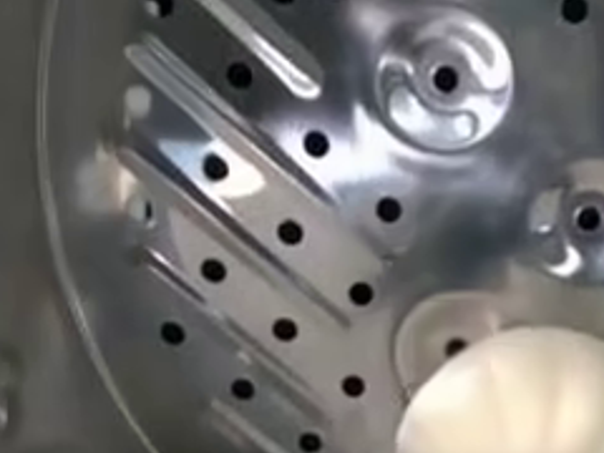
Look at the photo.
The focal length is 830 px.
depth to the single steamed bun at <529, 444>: 8.5 inches
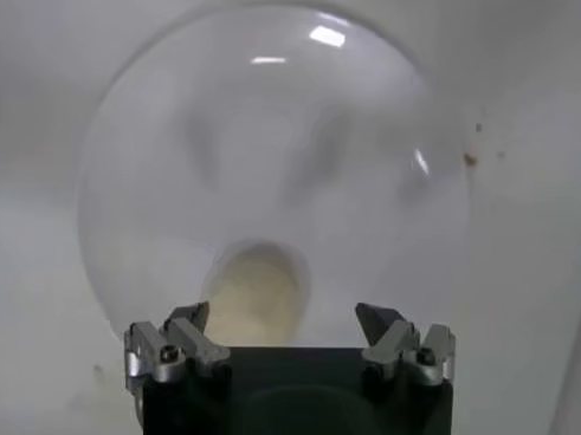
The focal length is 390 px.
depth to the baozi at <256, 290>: 12.7 inches
